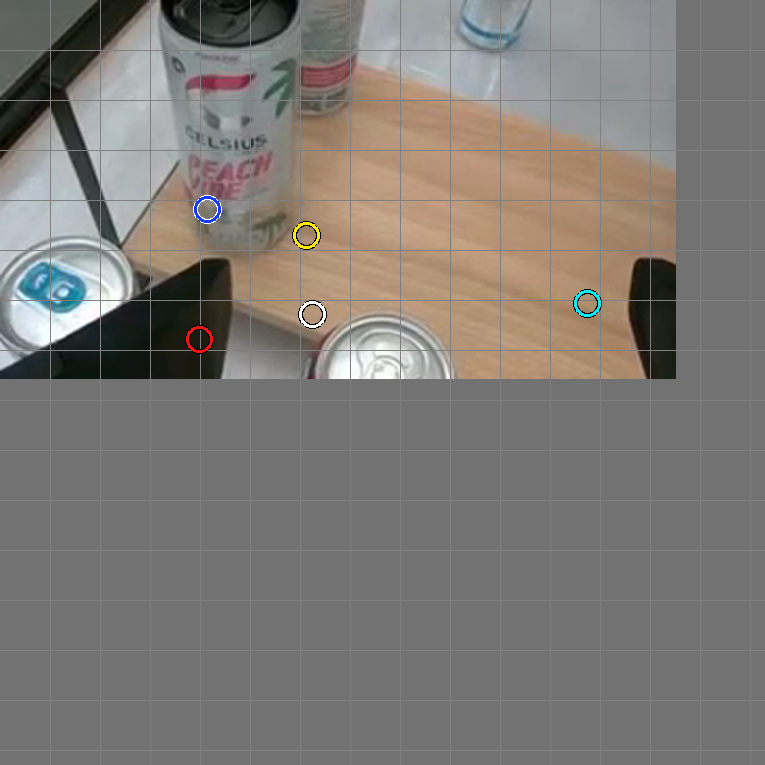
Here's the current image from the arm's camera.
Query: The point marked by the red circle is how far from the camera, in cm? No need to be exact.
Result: approximately 9 cm
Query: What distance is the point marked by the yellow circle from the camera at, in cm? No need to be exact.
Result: approximately 39 cm
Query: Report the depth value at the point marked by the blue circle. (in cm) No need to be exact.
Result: approximately 35 cm
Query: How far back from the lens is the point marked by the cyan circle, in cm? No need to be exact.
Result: approximately 38 cm
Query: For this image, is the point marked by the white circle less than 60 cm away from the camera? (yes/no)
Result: yes
